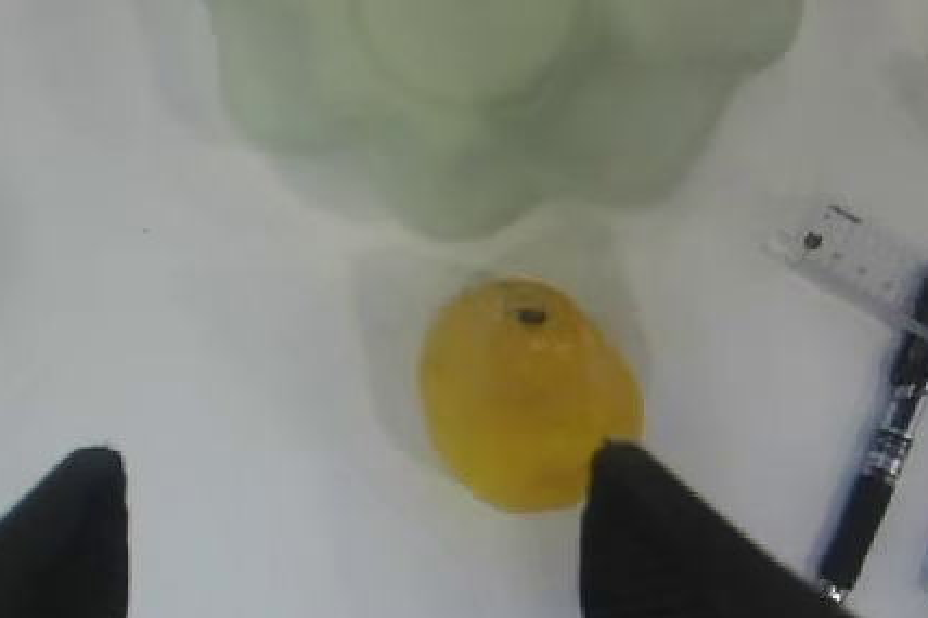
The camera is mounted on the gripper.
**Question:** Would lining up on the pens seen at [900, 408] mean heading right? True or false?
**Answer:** true

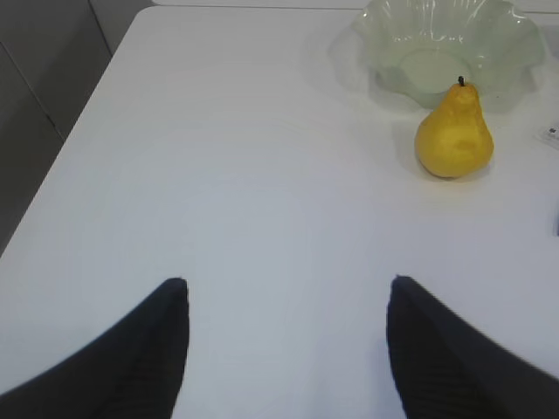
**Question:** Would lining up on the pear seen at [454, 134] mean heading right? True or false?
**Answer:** true

